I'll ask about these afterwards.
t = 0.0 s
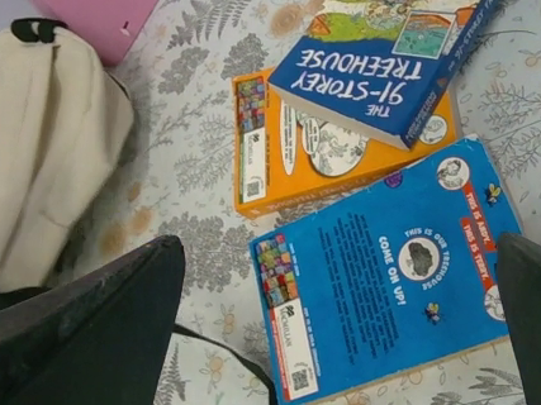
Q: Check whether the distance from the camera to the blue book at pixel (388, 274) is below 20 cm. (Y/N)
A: N
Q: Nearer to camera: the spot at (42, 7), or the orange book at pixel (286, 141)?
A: the orange book at pixel (286, 141)
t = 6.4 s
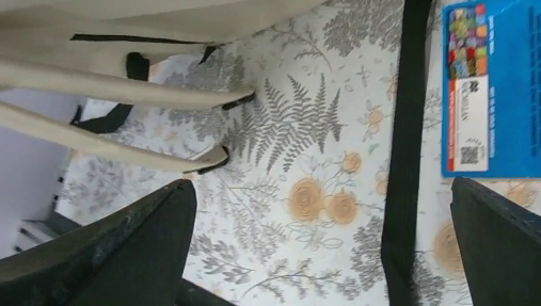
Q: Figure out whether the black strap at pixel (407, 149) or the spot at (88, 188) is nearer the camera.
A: the black strap at pixel (407, 149)
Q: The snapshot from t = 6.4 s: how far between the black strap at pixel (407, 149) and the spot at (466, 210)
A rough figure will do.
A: 24 cm
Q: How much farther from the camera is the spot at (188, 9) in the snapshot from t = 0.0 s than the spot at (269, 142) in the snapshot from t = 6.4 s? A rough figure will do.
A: 19 cm
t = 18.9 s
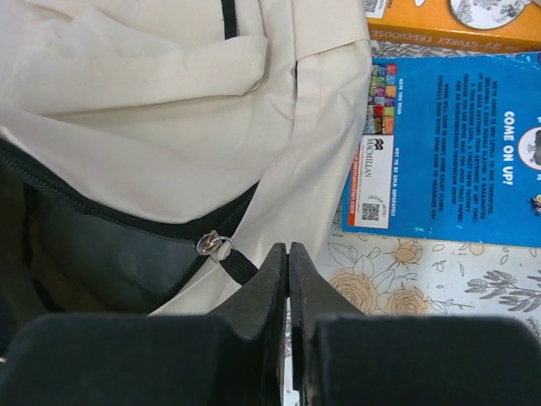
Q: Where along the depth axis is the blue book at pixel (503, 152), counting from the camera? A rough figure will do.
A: 23 cm
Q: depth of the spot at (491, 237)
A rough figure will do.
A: 23 cm
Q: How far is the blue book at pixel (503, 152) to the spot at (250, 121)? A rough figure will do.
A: 18 cm
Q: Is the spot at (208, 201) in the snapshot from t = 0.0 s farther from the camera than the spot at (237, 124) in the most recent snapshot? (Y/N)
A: Y
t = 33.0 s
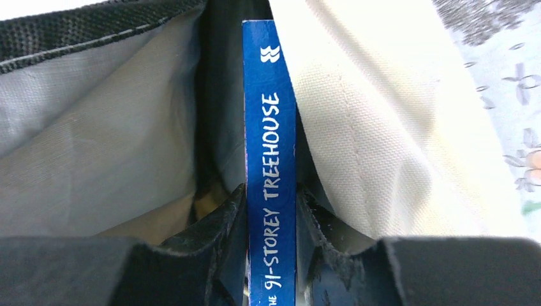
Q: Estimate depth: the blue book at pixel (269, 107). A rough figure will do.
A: 12 cm
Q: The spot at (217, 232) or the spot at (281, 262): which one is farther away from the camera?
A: the spot at (281, 262)
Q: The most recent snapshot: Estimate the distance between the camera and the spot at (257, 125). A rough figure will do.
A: 12 cm
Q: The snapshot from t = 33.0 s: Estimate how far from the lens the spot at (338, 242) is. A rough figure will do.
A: 7 cm
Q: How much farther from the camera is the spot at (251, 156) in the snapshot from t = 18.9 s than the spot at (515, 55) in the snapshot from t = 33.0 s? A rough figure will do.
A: 13 cm
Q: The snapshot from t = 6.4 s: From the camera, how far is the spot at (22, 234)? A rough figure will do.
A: 80 cm
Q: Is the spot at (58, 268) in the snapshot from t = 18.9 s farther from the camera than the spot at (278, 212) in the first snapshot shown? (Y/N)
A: N
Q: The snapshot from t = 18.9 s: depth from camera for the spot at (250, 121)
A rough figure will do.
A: 29 cm
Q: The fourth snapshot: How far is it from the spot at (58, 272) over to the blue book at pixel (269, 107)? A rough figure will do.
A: 9 cm
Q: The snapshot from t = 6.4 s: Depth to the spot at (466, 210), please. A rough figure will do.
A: 13 cm
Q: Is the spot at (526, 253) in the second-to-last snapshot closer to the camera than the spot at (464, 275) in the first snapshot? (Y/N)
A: Y
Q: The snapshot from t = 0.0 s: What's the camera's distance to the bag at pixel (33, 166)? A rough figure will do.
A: 62 cm
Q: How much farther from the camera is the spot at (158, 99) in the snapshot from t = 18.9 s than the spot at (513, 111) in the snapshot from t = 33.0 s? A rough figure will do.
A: 14 cm
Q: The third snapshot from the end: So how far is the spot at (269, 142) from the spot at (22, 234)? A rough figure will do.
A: 54 cm
